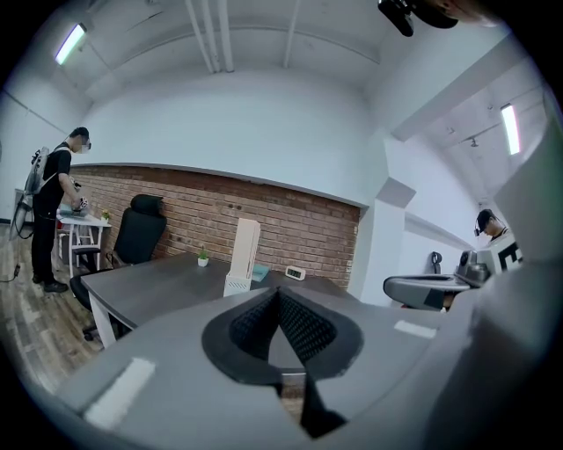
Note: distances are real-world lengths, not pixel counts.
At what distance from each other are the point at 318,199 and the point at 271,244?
55.5cm

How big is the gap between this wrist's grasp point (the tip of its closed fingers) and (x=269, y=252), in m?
0.936

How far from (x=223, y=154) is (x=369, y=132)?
1529mm

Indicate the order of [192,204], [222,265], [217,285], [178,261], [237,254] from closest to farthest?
[237,254]
[217,285]
[178,261]
[222,265]
[192,204]

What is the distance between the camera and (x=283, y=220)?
1.060 metres

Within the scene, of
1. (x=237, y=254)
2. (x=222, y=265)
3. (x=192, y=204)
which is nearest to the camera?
(x=237, y=254)

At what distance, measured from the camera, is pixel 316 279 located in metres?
0.971

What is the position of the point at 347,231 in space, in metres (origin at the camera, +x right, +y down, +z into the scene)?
(0.604, 0.075, 1.124)

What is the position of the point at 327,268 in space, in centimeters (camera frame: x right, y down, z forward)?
(39.9, 38.9, 106.9)

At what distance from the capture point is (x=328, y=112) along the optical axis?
3.561ft

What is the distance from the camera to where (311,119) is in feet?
3.422

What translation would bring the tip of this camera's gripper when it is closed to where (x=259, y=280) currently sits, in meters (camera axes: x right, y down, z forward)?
(-0.136, 0.283, 0.622)

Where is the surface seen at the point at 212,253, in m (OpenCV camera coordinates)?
(-0.541, 0.240, 0.965)

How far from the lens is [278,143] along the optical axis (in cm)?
97.5

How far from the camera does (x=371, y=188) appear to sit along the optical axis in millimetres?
1027

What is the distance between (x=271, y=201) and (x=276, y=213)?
0.103 m

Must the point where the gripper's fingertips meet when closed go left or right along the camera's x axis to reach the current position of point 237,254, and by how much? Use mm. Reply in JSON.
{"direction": "left", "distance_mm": 152}

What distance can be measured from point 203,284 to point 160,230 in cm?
66.3

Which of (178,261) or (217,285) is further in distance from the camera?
(178,261)

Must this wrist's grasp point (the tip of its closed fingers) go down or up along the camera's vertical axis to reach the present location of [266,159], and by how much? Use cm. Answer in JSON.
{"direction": "up", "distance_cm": 54.1}

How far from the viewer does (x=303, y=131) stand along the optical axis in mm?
1017

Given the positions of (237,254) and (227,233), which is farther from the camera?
(227,233)

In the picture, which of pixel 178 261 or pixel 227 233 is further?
pixel 227 233

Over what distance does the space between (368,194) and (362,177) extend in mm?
169

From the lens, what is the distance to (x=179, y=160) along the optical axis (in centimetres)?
86.4

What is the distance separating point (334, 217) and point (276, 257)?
61.0 cm
